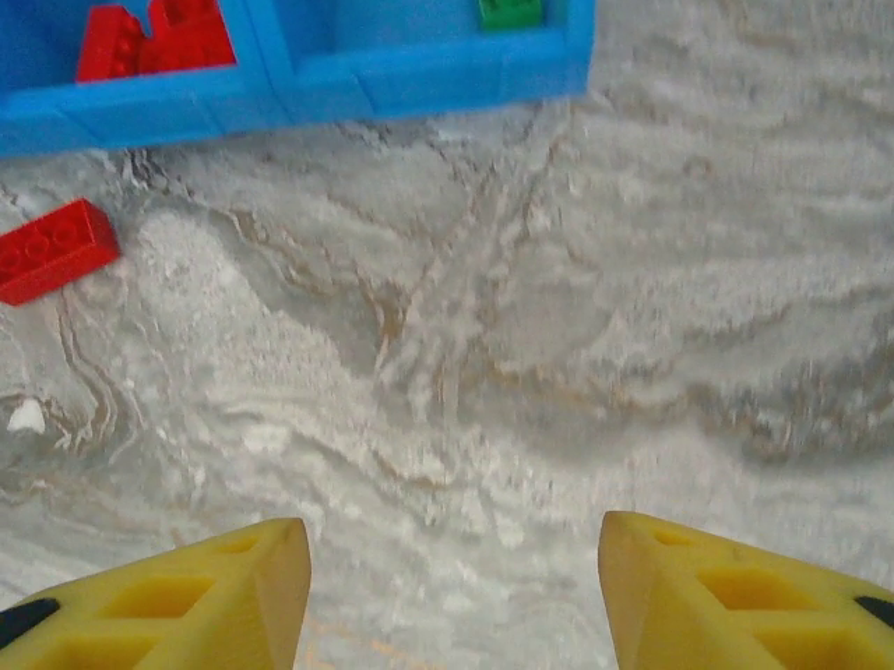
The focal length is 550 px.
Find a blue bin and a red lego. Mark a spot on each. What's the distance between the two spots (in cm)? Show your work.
Blue bin: at (321, 62), depth ≈ 25.8 cm
Red lego: at (70, 243), depth ≈ 28.7 cm
Gap in the image plane ≈ 16.3 cm
Depth gap = 28.7 - 25.8 = 2.9 cm
Total distance = √(gap in the image plane² + depth gap²) = √(16.3² + 2.9²) = 16.6 cm
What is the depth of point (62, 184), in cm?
32.6
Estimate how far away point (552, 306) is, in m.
0.271
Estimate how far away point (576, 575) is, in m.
0.236
